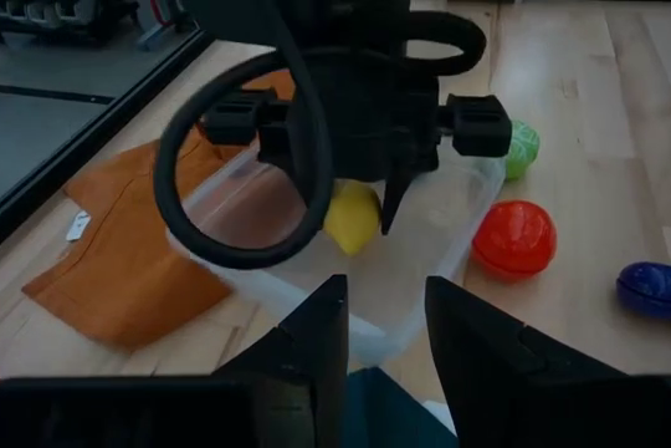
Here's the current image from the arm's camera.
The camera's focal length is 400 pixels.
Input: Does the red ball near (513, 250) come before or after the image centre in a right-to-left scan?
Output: before
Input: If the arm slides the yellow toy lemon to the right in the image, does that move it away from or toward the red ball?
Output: toward
